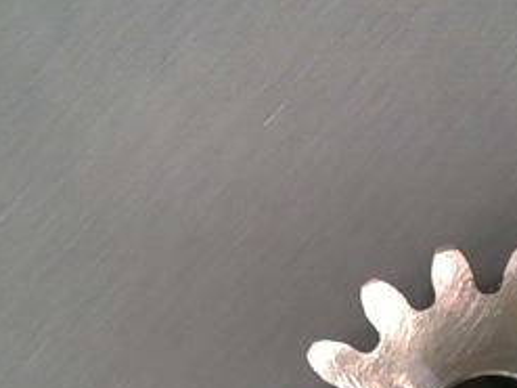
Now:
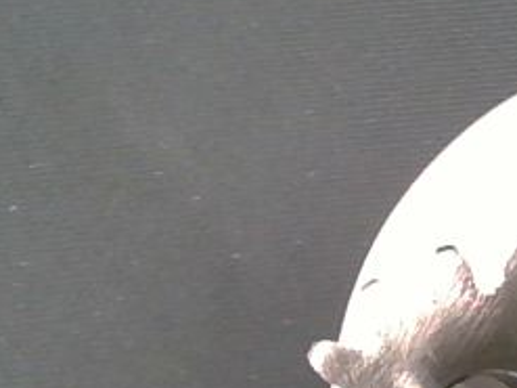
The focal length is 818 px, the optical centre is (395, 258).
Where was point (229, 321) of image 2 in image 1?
out of view
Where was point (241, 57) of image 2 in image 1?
out of view
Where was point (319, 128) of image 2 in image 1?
out of view
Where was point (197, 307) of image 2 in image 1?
out of view
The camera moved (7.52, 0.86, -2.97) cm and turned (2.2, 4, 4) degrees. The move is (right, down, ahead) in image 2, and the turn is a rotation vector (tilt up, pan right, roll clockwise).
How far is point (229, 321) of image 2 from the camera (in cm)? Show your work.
Match in image 1: out of view, so can't triangulate
Depth ≈ 14.0 cm
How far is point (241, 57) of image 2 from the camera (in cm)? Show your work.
Match in image 1: out of view, so can't triangulate
Depth ≈ 14.8 cm
